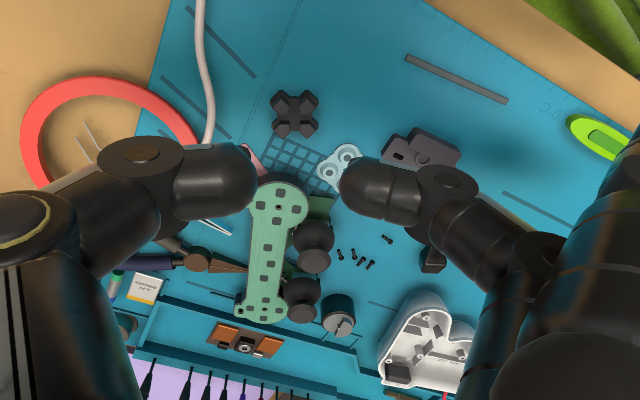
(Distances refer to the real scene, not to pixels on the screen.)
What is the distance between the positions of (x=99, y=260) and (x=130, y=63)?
111 millimetres

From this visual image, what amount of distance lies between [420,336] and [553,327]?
25.2 cm

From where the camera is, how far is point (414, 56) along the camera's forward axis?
6.88 inches

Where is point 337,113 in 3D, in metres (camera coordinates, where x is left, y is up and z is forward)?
(-0.009, 0.042, 0.191)

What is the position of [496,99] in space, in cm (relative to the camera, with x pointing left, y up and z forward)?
(-8.5, 4.8, 18.8)

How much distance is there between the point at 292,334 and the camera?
294 mm

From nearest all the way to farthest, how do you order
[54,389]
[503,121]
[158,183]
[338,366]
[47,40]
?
[54,389] → [158,183] → [47,40] → [503,121] → [338,366]

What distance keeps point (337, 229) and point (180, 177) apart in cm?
12.9

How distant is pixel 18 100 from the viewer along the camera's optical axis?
18.6 centimetres

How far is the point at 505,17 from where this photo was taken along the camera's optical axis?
17.0cm

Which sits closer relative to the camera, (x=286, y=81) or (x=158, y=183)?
(x=158, y=183)

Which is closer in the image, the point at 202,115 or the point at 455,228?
the point at 455,228

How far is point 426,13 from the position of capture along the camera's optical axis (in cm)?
16.5

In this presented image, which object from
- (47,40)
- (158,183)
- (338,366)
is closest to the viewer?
(158,183)

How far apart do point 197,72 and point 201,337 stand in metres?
0.205

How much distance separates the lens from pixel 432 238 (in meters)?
0.129

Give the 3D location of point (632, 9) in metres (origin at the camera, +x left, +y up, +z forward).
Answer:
(-0.340, 0.207, 0.426)

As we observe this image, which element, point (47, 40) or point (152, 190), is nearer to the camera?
point (152, 190)

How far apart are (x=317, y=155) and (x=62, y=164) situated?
0.135 meters

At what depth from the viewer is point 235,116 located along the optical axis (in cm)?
19.1

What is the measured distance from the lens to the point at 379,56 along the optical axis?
0.175 meters

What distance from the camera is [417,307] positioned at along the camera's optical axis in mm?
256

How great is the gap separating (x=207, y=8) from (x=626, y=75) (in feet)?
0.643
